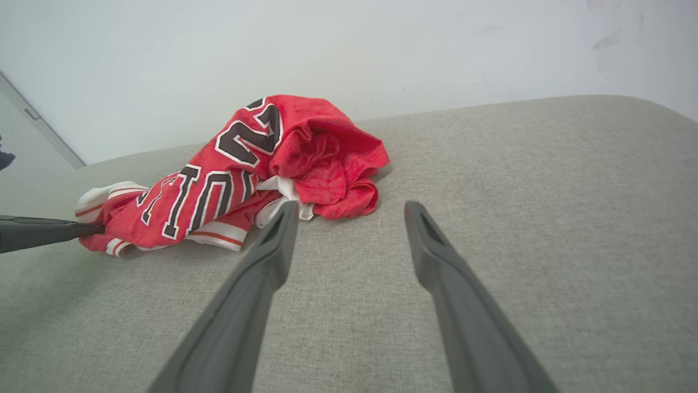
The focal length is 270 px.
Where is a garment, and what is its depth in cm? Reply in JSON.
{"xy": [218, 186], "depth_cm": 20.3}
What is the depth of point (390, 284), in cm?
18.9
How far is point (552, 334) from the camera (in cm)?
14.8
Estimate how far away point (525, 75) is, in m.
0.509
